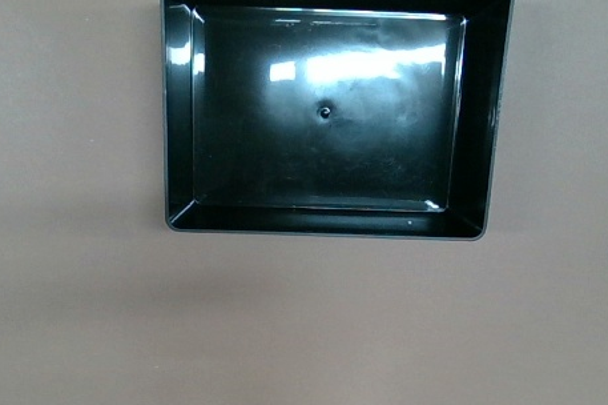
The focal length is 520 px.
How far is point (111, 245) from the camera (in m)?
0.623
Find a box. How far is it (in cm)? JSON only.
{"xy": [181, 99], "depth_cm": 54.3}
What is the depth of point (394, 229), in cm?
55.3
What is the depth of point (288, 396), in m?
0.670
